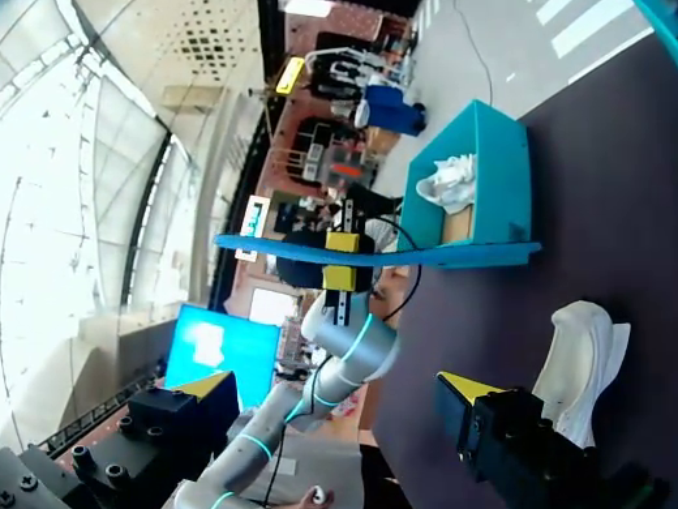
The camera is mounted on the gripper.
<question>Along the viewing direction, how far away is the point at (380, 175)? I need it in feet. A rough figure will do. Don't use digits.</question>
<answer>seventeen feet</answer>
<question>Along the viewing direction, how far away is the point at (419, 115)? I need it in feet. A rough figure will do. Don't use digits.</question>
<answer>eleven feet</answer>
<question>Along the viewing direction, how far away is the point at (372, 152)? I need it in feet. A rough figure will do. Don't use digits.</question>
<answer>sixteen feet</answer>
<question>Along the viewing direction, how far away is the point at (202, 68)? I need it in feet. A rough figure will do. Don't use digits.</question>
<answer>fifteen feet</answer>
